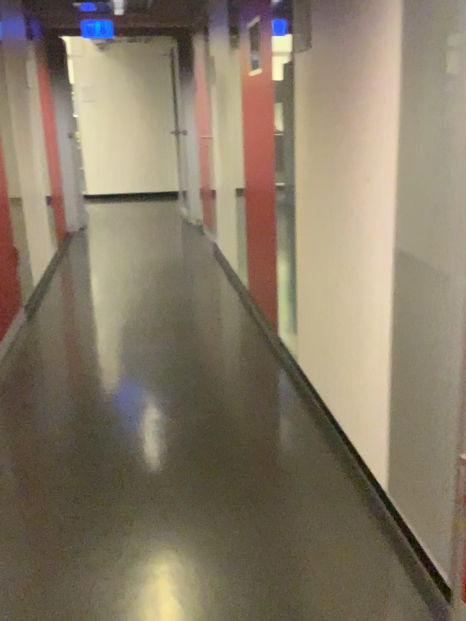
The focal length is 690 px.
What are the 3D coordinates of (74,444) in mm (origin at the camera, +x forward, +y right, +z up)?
(2794, -633, -540)

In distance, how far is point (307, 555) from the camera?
6.68ft

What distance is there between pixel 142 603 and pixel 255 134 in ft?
9.68

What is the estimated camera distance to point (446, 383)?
1.68 m

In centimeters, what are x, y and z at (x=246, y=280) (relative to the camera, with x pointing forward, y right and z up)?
(454, 9, 20)

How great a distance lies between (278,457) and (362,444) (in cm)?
38

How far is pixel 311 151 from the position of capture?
2855 mm

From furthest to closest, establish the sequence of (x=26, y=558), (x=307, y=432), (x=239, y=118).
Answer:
(x=239, y=118) > (x=307, y=432) > (x=26, y=558)

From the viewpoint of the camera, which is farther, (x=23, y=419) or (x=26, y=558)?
(x=23, y=419)

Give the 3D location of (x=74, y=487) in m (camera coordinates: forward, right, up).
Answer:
(2.47, -0.56, -0.63)

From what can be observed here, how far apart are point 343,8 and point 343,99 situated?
279 millimetres

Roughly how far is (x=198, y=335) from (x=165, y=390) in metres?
0.86

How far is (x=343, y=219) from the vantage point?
245cm

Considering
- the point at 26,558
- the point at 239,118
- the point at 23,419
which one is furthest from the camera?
the point at 239,118

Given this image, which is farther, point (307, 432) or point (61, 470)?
point (307, 432)

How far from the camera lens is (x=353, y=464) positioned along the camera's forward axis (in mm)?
2531

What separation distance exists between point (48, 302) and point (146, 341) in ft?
4.09

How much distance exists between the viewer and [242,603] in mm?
1848

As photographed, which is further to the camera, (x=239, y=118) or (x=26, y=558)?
(x=239, y=118)

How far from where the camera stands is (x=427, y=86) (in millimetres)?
1678

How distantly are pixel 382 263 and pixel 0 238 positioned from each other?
8.52ft

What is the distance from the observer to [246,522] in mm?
2209

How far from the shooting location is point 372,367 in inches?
88.3
